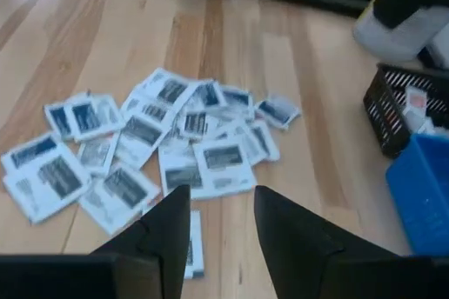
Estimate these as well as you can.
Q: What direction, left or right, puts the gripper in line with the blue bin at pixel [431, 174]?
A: right
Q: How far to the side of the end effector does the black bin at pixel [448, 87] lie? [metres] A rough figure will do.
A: right 0.31
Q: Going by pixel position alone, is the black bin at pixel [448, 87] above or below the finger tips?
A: above
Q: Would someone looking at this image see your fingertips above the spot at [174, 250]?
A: yes
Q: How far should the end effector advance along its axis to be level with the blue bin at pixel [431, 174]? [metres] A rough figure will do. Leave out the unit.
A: 0.13
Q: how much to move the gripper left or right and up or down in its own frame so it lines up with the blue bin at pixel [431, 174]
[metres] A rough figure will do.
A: right 0.19; down 0.05
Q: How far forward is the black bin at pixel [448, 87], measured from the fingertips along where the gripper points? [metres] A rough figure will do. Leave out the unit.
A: 0.27
